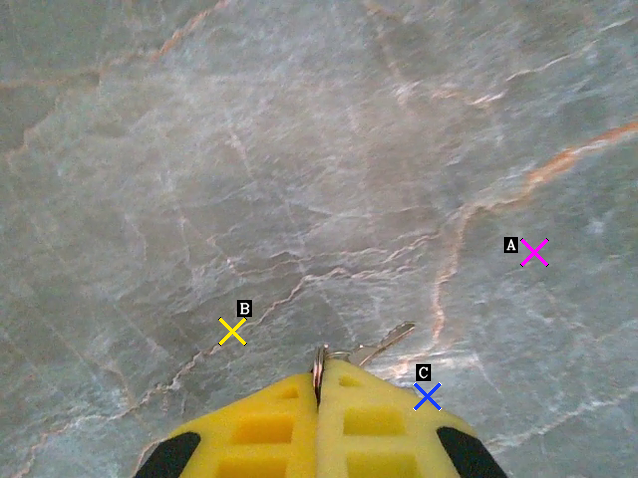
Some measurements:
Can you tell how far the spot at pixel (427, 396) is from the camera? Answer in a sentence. In camera coordinates, the spot at pixel (427, 396) has a depth of 12.4 cm.
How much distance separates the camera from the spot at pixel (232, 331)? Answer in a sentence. In this image, the depth of the spot at pixel (232, 331) is roughly 11.4 cm.
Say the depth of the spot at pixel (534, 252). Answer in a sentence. The camera sees the spot at pixel (534, 252) at a depth of 12.5 cm.
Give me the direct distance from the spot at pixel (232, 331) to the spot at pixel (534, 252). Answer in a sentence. The direct distance between the spot at pixel (232, 331) and the spot at pixel (534, 252) works out to 9.8 cm.
